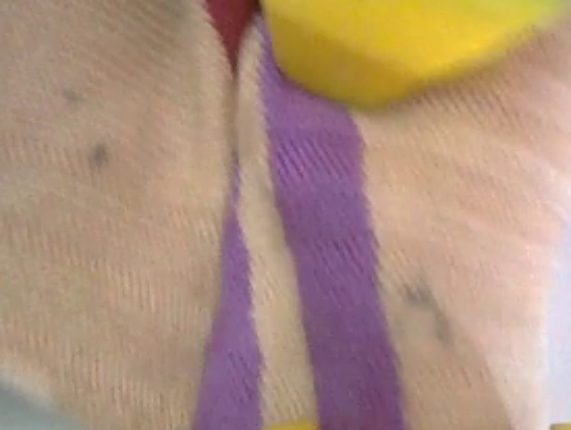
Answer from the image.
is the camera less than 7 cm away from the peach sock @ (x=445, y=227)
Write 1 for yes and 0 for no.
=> 0
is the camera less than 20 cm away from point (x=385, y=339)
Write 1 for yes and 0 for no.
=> 1
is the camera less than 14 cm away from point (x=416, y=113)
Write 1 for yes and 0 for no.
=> 1
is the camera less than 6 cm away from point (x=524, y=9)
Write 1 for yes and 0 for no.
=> 0
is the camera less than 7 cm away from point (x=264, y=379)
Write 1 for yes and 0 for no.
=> 0
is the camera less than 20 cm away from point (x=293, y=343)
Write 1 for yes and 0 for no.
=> 1
